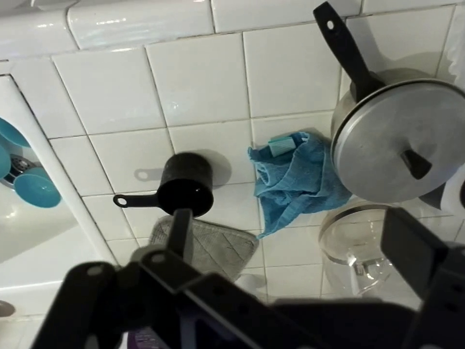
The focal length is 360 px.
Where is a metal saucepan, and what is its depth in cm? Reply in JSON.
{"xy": [405, 115], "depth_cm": 37.4}
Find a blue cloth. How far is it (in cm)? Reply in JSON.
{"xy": [299, 187], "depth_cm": 45.8}
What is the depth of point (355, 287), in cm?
61.6
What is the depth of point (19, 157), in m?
0.750
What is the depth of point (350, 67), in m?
0.362
